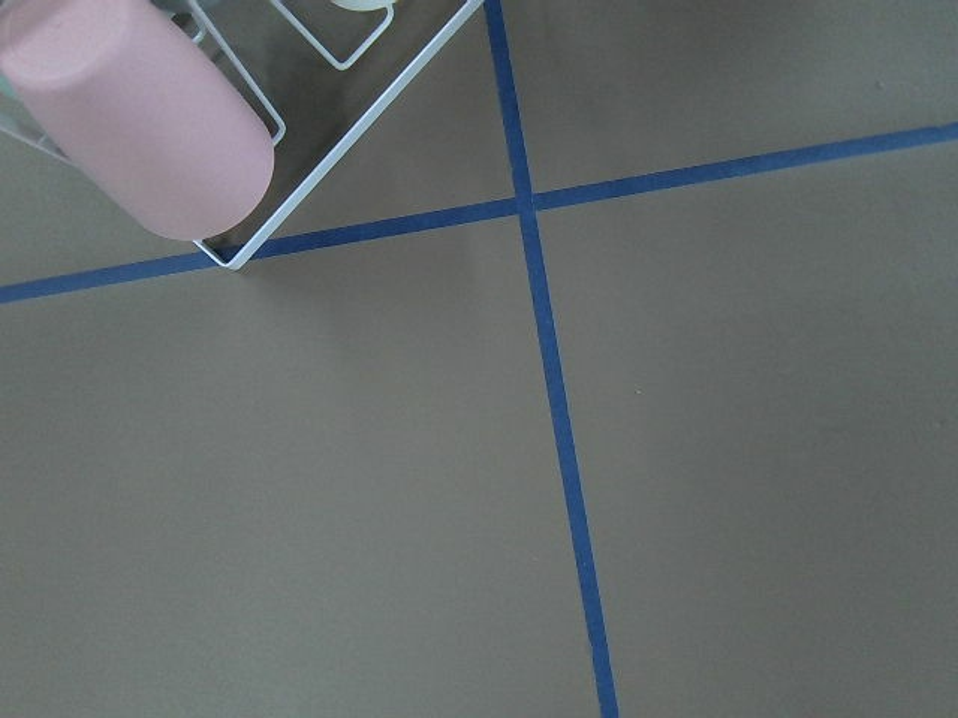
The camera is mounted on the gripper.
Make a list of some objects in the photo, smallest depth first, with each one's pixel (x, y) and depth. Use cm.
- pink cup: [117, 86], 25.5 cm
- white wire dish rack: [319, 74], 39.7 cm

